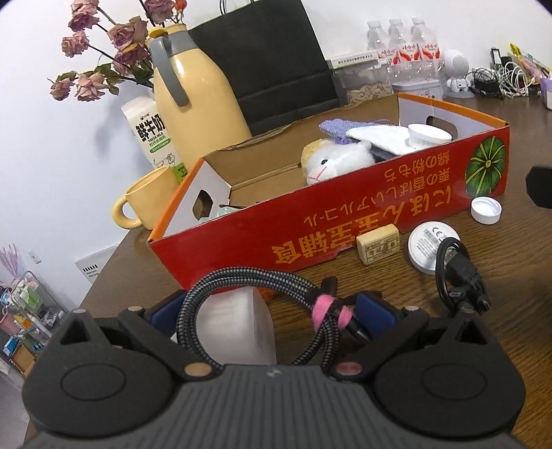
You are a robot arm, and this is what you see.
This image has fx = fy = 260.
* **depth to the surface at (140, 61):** 38.6 cm.
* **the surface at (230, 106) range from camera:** 39.9 cm.
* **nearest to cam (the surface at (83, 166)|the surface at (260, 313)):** The surface at (260, 313).
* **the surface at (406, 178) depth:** 16.2 cm.
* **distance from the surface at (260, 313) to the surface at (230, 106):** 36.6 cm.
